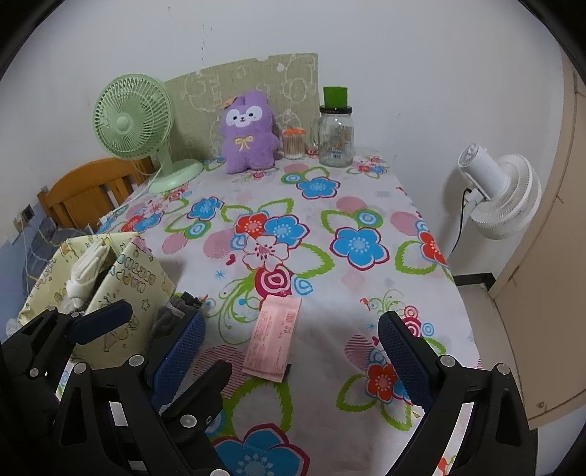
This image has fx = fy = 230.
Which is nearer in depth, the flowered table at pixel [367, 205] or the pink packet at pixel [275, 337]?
pink packet
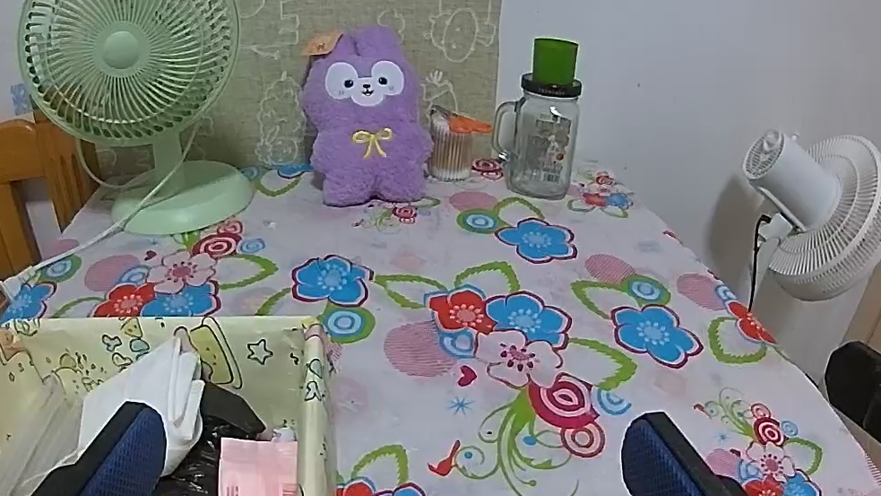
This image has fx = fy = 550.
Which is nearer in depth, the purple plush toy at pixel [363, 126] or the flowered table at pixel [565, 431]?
flowered table
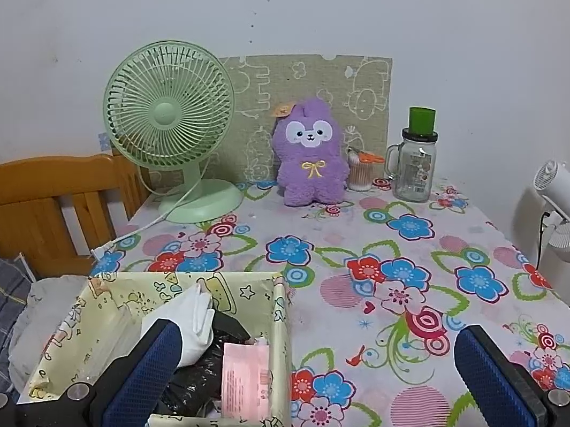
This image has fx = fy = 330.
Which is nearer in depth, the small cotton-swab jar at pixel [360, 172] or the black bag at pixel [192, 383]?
black bag
